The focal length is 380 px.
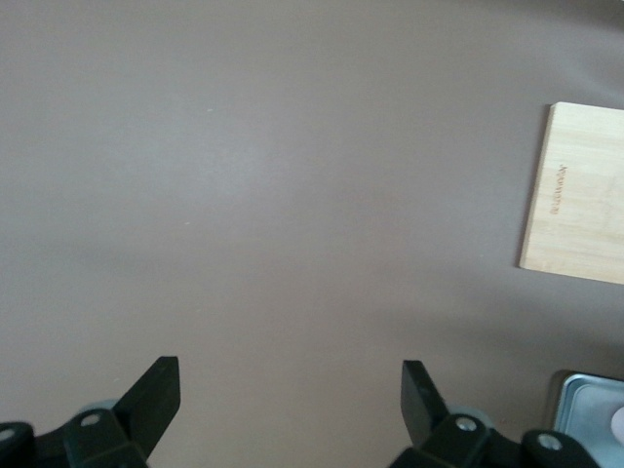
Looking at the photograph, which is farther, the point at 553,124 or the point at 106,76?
the point at 106,76

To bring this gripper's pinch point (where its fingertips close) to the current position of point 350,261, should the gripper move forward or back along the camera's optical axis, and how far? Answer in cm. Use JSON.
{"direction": "forward", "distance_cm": 41.0}

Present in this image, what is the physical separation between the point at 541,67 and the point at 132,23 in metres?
0.614

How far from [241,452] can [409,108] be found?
0.596 metres

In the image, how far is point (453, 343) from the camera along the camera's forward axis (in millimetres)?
572

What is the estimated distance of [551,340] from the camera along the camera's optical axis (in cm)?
56.3

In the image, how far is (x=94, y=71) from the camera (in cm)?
58.1

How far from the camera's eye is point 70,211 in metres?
0.596

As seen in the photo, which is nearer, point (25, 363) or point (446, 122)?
point (446, 122)

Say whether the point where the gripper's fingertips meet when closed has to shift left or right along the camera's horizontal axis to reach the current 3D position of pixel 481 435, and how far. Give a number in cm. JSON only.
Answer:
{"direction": "right", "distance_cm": 5.5}

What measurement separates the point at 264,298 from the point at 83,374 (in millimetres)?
328

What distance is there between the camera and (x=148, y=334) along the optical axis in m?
0.600

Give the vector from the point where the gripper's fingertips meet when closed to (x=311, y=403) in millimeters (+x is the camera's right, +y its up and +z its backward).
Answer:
(5, -196, -426)

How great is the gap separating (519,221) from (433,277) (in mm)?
150

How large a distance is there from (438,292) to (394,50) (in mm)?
365

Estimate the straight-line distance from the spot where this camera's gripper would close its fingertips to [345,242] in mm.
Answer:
417

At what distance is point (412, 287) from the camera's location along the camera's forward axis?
1.872ft

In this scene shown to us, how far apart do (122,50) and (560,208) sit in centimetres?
69.8

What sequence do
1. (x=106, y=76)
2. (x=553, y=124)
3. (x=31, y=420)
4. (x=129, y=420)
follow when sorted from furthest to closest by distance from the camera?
1. (x=31, y=420)
2. (x=106, y=76)
3. (x=553, y=124)
4. (x=129, y=420)

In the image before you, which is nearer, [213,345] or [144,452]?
[144,452]

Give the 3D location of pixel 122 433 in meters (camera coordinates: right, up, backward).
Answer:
(-0.054, -0.055, -0.106)

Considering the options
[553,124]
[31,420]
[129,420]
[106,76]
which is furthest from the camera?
[31,420]

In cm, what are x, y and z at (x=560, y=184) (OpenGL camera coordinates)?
(35.5, 7.7, -54.3)

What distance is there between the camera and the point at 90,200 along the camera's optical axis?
59.3 cm

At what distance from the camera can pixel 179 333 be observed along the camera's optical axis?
59.7cm

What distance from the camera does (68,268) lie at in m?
0.602

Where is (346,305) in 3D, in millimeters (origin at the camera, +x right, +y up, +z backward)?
(48, -103, -578)
